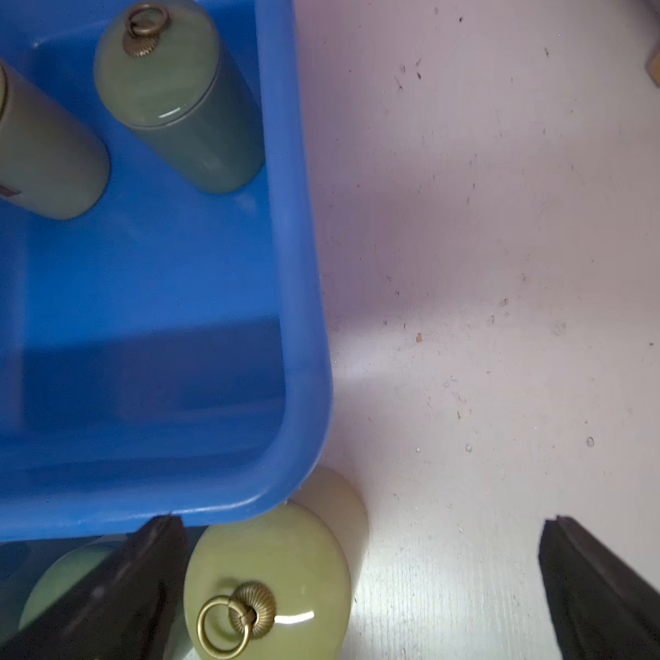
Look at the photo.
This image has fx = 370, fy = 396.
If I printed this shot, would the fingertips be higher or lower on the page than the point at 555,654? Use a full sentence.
In the shot, the fingertips appear higher than the point at 555,654.
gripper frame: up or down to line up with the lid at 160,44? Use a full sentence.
In the end effector's frame, the vertical direction toward the lid at 160,44 is up.
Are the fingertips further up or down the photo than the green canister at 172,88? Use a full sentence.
The fingertips are further down in the photo.
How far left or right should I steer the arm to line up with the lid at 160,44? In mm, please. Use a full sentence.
The left/right gap between the gripper fingers and the lid at 160,44 measures 123 mm left.
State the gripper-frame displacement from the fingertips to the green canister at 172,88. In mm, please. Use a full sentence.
To land the fingertips on the green canister at 172,88, translate the gripper 118 mm left, 108 mm up and 189 mm forward.
